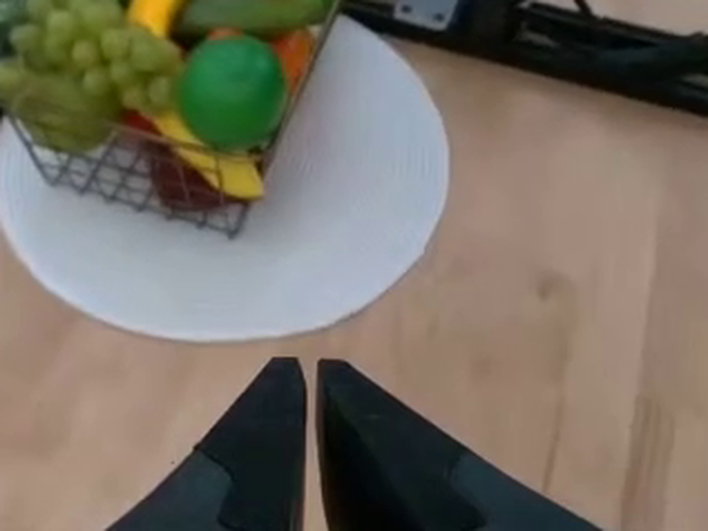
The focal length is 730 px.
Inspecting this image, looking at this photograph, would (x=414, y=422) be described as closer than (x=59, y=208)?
Yes

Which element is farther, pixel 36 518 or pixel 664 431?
pixel 664 431

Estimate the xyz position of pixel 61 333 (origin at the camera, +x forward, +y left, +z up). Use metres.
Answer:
(0.486, 0.206, -0.048)

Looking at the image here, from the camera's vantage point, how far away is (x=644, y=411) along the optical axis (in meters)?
0.51

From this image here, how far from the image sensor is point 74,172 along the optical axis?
55.7cm

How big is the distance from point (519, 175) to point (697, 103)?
177 mm

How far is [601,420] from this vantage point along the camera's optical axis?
1.644 ft

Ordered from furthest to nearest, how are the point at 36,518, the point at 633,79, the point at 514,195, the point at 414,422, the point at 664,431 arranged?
the point at 633,79 > the point at 514,195 > the point at 664,431 > the point at 36,518 > the point at 414,422

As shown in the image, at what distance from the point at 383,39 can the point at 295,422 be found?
63.8 cm

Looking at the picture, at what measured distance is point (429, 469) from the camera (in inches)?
2.80

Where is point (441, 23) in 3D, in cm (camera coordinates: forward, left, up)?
(66.5, -7.5, 21.7)

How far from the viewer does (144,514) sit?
0.195ft

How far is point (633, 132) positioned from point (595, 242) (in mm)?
125

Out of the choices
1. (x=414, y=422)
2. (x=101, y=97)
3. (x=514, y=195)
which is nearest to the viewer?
(x=414, y=422)

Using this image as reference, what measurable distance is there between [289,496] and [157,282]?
18.55 inches

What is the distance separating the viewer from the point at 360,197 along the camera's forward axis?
575mm

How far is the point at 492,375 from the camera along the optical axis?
1.669 feet

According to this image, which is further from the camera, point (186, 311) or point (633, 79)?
point (633, 79)

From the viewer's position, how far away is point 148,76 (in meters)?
0.44

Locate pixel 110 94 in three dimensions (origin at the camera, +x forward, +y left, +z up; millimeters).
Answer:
(458, 160, 112)

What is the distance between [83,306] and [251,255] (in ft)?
0.42

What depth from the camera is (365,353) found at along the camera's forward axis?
507mm

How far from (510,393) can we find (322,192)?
8.07 inches
